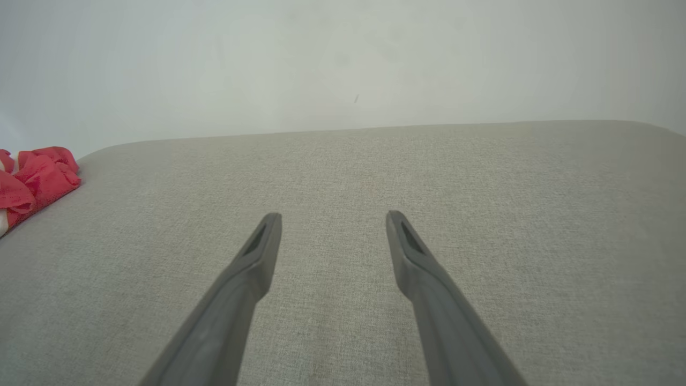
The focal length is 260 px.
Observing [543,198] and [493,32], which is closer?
[543,198]

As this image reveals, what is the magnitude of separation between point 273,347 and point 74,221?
0.325m

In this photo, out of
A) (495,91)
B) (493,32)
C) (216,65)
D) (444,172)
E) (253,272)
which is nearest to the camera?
(253,272)

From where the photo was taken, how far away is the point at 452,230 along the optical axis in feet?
0.711

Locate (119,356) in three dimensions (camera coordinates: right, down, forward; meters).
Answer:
(-0.163, 0.105, 0.181)

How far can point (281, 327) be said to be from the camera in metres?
0.179

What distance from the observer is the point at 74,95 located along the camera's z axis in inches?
26.16

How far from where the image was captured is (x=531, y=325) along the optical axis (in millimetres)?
157

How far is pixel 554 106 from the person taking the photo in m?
0.483

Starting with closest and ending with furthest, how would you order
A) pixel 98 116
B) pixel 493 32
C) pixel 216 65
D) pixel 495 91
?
pixel 493 32 < pixel 495 91 < pixel 216 65 < pixel 98 116

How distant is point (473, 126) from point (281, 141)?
0.287 metres

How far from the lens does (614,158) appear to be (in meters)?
0.271

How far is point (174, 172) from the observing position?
0.362 metres

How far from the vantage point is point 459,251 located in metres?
0.202

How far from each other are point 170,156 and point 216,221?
237mm

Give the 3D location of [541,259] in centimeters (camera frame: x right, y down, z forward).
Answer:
(14.5, 3.5, 18.7)

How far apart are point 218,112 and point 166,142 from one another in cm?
17.6

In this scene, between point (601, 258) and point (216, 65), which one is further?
point (216, 65)

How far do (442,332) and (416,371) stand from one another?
109mm

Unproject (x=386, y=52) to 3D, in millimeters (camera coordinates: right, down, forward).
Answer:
(81, -297, 485)

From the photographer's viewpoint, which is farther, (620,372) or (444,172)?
(444,172)

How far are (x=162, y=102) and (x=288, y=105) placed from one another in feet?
1.079

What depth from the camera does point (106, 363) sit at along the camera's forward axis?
0.179 meters
